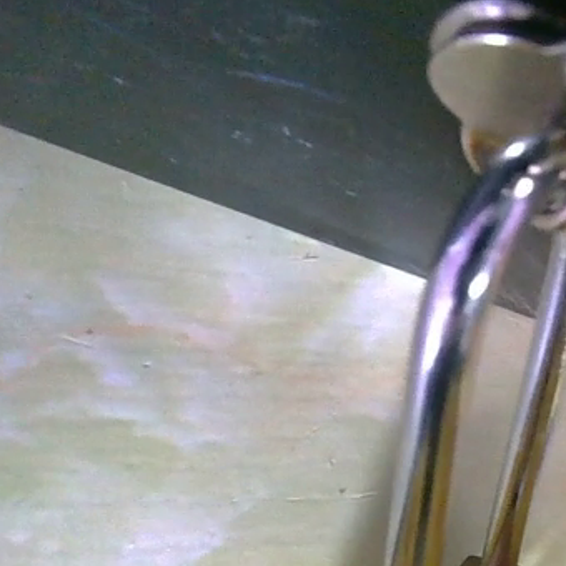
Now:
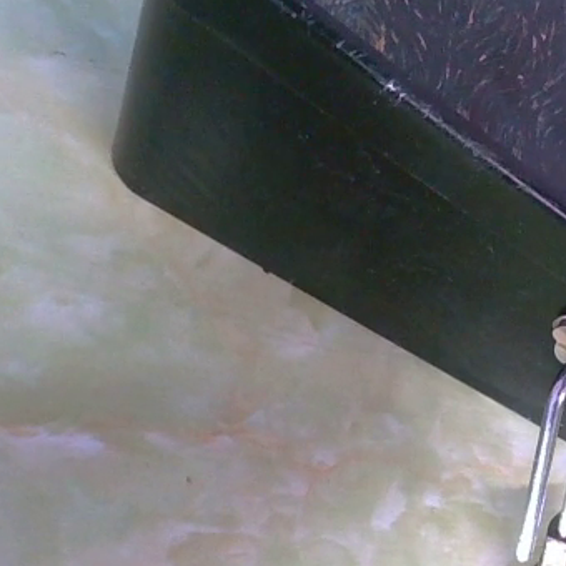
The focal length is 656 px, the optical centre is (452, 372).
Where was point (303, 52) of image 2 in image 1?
out of view
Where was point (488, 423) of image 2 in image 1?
[152, 226]
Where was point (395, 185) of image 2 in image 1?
out of view
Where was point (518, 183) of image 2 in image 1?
out of view
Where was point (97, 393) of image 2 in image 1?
out of view
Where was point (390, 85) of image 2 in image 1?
out of view
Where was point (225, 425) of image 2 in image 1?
out of view
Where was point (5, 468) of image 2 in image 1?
out of view
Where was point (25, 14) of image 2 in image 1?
out of view
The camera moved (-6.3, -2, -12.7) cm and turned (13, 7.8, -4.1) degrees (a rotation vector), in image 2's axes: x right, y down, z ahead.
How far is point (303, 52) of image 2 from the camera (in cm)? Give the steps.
Same point in image 1: out of view, so can't triangulate
Depth ≈ 11.0 cm
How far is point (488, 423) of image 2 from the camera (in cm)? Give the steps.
Same point in image 1: (152, 226)
Lens distortion: small
With the camera's turn undone = (152, 226) rotated by (-13, -7.8, 4.1) degrees = (54, 347)
Shift in x = 54 − 488 = -434 px
Pixels from centre = 54 − 452 = -398 px
Depth = (focal length × move right − pixels from centre × move ahead) ÷ shift = (656 × (-6.3) − (-398) × (-12.7)) ÷ (-434) = (-4132.8 − 5054.6) ÷ (-434) = -9187.4 ÷ (-434) = 21.2 cm
